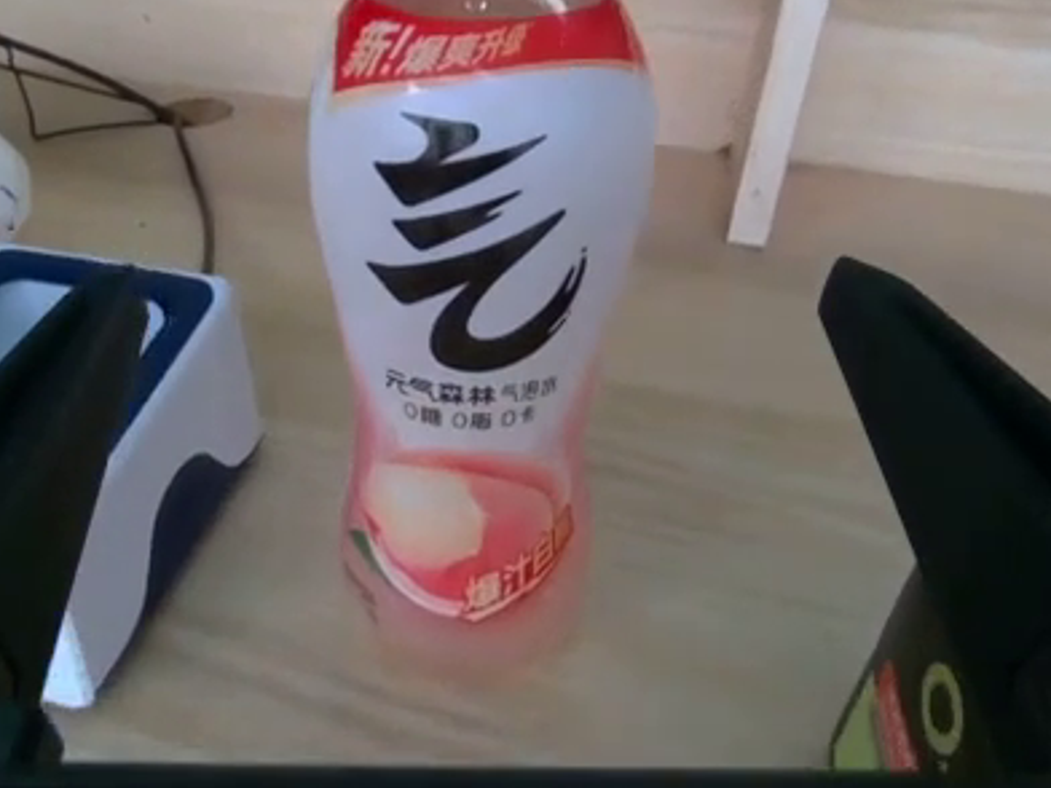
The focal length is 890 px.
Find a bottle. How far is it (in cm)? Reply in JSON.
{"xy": [478, 97], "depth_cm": 14.0}
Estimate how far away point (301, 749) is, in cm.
23.1
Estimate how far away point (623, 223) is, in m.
0.160
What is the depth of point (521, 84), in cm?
14.0
